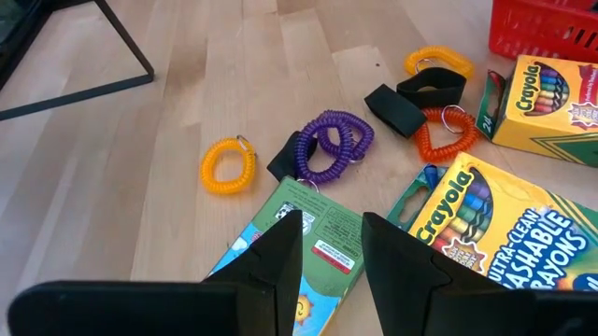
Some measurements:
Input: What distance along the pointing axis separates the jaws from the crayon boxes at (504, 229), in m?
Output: 0.047
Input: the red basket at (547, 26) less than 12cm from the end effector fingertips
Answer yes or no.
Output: No.
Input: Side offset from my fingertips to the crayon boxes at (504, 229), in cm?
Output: right: 10.0
